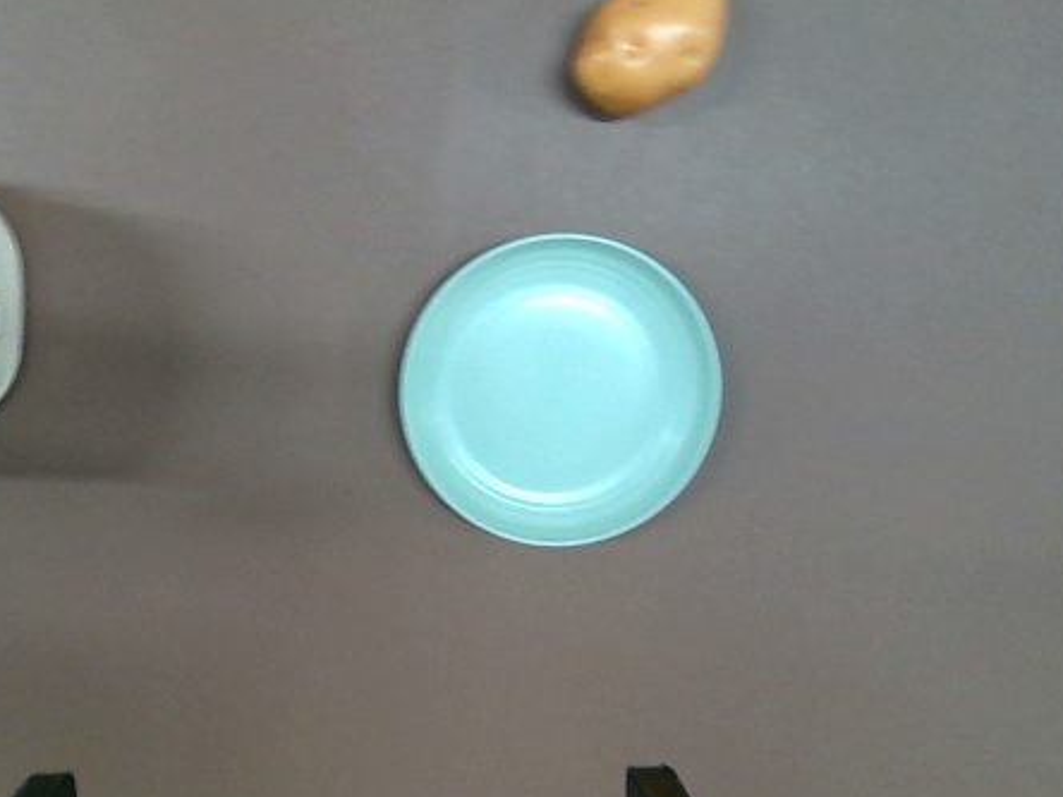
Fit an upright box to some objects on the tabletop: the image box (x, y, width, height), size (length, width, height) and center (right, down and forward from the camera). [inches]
- turquoise plate: [400, 235, 321, 311]; [7.6, 7.6, 0.8]; [0.7, -0.1, 23.5] in

